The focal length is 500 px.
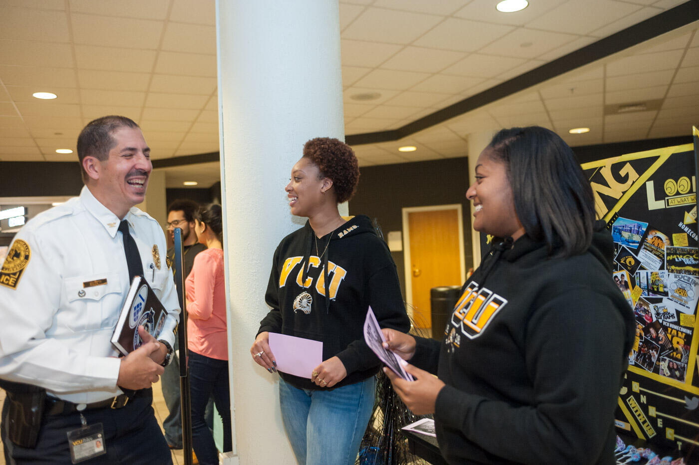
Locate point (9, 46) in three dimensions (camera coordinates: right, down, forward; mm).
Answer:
(-2653, -1454, 3914)

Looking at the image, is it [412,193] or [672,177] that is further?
[412,193]

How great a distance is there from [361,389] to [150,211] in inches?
332

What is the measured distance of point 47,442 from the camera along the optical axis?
1299 mm

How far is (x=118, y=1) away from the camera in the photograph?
3311 millimetres

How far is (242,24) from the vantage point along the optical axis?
7.04ft

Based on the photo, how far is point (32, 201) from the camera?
8.27 m

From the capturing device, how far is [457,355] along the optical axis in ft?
3.56

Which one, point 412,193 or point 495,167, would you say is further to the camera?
point 412,193

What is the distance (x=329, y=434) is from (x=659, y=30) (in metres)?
4.14

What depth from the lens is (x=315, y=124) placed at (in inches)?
83.7

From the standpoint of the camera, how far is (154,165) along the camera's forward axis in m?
8.90

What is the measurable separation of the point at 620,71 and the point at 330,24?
3861 mm

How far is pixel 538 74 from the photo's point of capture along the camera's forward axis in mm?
5094

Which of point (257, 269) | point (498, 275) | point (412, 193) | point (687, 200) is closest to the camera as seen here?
point (498, 275)

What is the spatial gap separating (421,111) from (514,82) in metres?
1.41

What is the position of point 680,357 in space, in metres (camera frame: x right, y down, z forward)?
(1.16, 0.44, 1.76)

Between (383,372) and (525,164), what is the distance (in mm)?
1519

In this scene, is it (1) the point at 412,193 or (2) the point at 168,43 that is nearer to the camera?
(2) the point at 168,43

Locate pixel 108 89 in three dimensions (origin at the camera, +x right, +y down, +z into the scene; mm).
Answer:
(-2435, -1446, 5074)

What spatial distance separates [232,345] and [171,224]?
1.59 metres

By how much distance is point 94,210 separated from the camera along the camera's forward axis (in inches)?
57.4

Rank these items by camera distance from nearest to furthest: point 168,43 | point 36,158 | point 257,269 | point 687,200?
point 687,200
point 257,269
point 168,43
point 36,158
